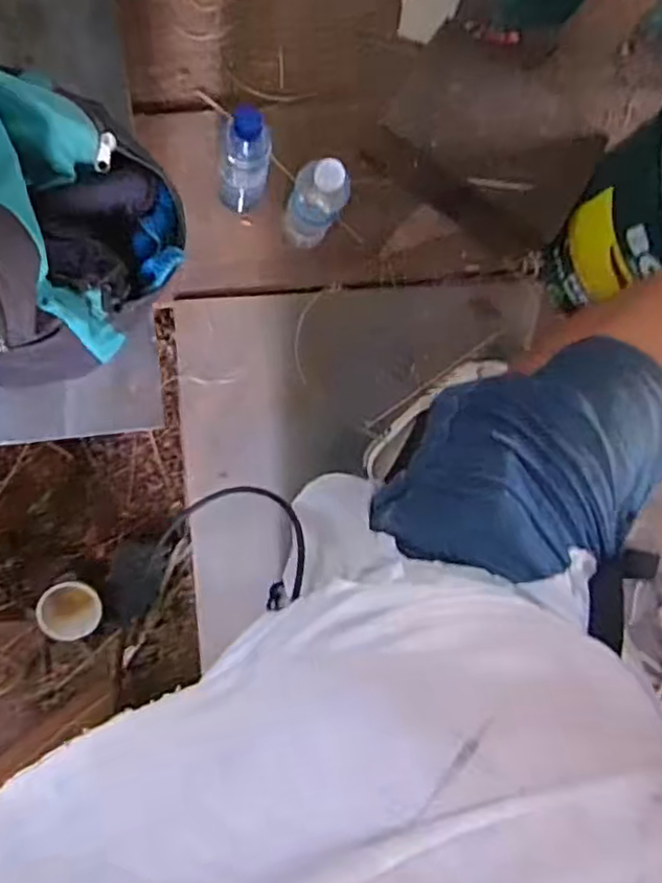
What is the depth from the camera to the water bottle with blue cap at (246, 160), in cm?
82.3
